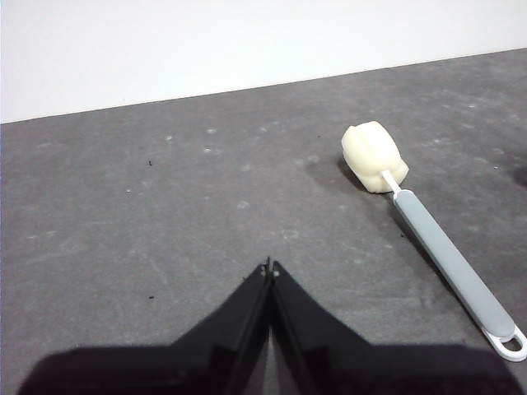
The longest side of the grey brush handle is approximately 14.9 centimeters.
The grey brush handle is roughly 1.9 centimeters across.
